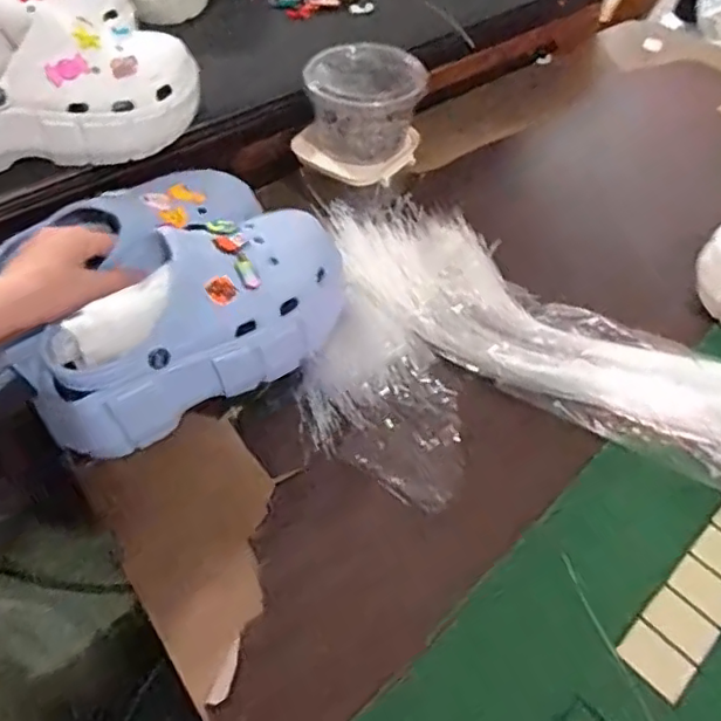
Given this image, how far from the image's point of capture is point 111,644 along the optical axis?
77.5 centimetres

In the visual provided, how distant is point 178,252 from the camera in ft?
1.659

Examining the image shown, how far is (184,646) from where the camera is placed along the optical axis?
448 millimetres

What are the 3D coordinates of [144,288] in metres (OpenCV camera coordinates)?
(-0.159, -0.054, 0.490)

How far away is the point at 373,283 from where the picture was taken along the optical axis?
1.977 feet

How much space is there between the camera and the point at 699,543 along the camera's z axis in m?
0.501

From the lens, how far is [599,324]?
1.789ft

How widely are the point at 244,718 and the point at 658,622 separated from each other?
0.868ft

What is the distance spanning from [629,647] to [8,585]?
0.643 meters

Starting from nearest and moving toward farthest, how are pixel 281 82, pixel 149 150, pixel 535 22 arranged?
pixel 149 150 → pixel 281 82 → pixel 535 22

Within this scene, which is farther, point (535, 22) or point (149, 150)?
point (535, 22)

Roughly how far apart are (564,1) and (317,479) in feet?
2.374

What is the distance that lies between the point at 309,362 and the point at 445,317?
11.5 cm

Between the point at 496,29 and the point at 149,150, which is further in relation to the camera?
the point at 496,29

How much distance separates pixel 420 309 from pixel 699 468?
23.4cm

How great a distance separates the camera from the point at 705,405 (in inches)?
21.12

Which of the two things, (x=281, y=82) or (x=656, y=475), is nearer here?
(x=656, y=475)

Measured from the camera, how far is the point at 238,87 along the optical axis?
67.3 cm

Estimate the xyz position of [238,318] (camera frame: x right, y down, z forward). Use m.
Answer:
(-0.092, -0.032, 0.504)

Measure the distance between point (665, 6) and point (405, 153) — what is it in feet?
3.108

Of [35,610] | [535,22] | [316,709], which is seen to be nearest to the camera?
[316,709]

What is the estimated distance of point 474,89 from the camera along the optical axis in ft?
2.866

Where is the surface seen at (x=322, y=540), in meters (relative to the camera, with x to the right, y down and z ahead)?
(-0.028, 0.124, 0.499)
